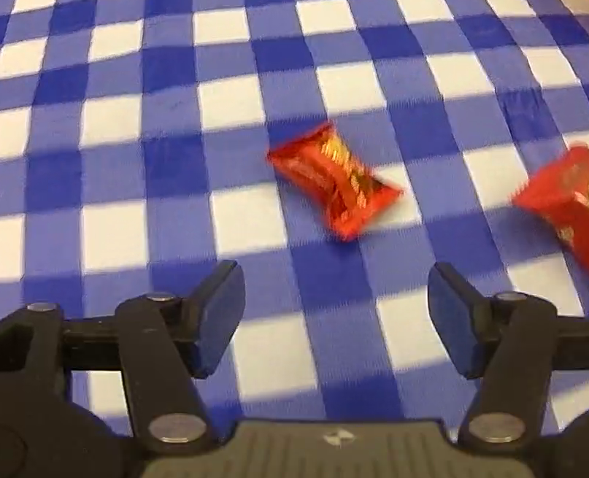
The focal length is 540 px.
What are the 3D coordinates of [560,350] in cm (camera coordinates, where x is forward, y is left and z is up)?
(8.8, -4.6, -2.2)

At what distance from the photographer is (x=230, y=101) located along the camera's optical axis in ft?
0.781

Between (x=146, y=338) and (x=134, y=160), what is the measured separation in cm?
15.2

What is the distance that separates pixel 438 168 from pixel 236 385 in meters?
0.122

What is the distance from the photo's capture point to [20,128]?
0.754 ft

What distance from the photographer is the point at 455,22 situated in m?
0.263

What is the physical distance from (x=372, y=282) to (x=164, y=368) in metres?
0.135

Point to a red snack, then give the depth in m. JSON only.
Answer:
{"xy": [333, 181], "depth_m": 0.207}

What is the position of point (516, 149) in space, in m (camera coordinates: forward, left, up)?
(0.231, -0.101, 0.039)

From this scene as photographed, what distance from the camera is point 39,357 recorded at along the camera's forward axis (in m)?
0.079

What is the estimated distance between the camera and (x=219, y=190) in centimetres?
22.0

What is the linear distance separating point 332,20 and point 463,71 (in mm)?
73

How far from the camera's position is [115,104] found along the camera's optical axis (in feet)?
0.777

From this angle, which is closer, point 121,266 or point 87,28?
point 121,266

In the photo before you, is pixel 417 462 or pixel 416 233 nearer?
pixel 417 462

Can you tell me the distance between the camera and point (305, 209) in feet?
0.713

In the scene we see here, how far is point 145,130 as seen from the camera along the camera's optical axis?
0.231m
